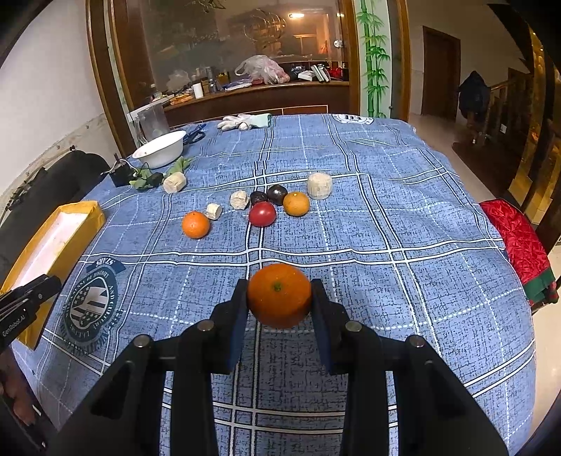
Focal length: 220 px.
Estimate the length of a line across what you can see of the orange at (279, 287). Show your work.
Physical span ≈ 3.4 cm
Endpoints: (279, 263), (279, 329)
Span in pixels = 329 − 263 = 66 px
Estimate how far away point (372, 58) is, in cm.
71.5
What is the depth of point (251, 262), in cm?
22.1
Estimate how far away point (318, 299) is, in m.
0.09
